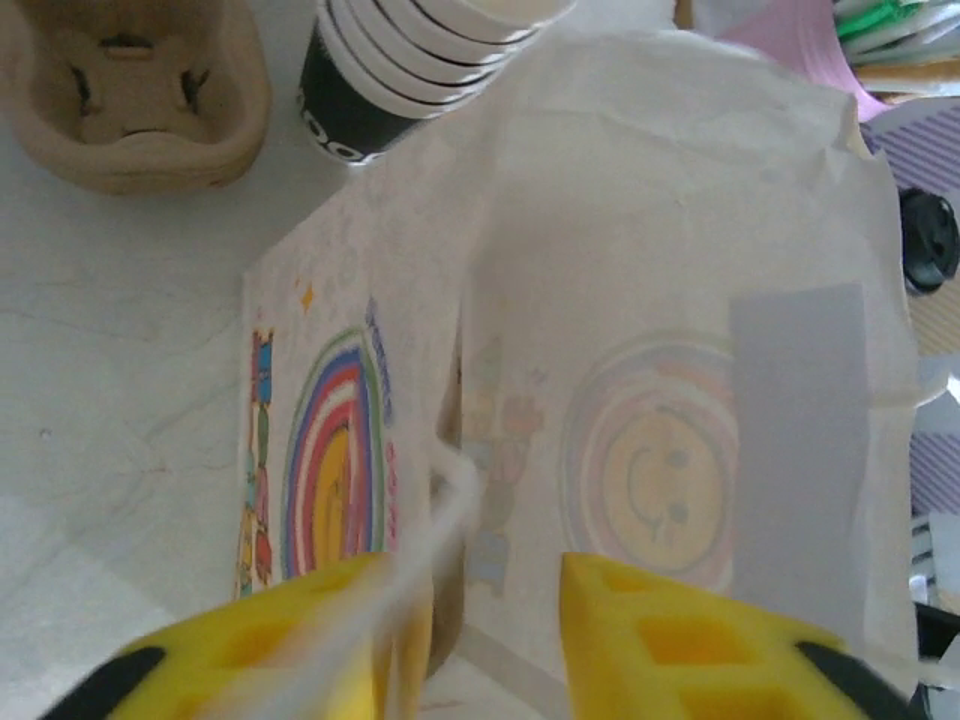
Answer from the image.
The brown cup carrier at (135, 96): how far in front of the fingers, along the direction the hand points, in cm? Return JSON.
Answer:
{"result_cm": 24.1}
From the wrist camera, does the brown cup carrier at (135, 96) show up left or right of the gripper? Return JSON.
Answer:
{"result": "left"}
